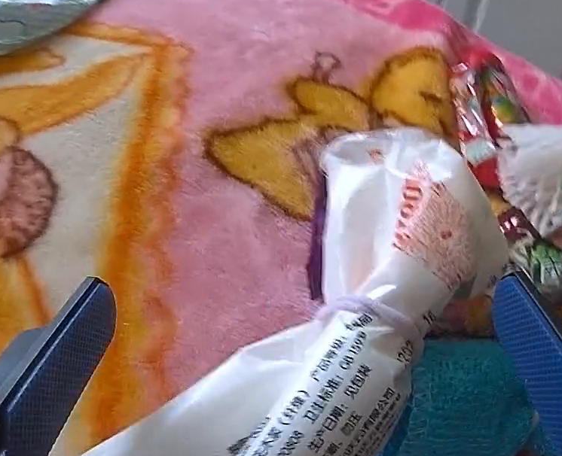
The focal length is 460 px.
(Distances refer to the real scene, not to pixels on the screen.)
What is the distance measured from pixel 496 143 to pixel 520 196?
3.7cm

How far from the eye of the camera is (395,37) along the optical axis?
358 millimetres

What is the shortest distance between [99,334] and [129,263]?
0.10 metres

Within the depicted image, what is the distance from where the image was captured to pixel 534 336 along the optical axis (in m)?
0.09

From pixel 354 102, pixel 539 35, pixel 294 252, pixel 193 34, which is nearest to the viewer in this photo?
pixel 294 252

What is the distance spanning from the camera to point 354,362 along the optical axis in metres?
0.11

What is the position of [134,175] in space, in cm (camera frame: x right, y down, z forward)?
(-7.8, -2.6, 23.6)

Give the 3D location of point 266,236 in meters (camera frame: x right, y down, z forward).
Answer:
(-0.007, 0.004, 0.220)

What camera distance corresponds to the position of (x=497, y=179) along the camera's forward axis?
24.6 cm

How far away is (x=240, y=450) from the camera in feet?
0.34

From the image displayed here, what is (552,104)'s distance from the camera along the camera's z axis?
1.037 ft

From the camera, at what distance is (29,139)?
0.25m

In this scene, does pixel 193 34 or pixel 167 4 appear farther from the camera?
pixel 167 4

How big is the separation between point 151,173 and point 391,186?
142 mm

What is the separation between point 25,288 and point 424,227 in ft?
0.55

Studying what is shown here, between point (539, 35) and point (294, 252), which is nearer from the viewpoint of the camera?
point (294, 252)

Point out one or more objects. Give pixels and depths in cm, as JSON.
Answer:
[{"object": "white plastic bag", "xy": [291, 402], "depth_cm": 10.6}, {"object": "pink blanket", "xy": [224, 56], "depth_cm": 31.7}]

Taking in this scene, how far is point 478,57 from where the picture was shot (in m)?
0.31
